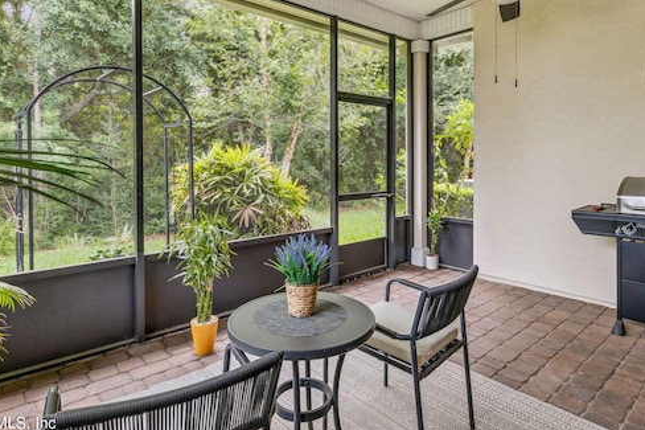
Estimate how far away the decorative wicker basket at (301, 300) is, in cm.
203.3
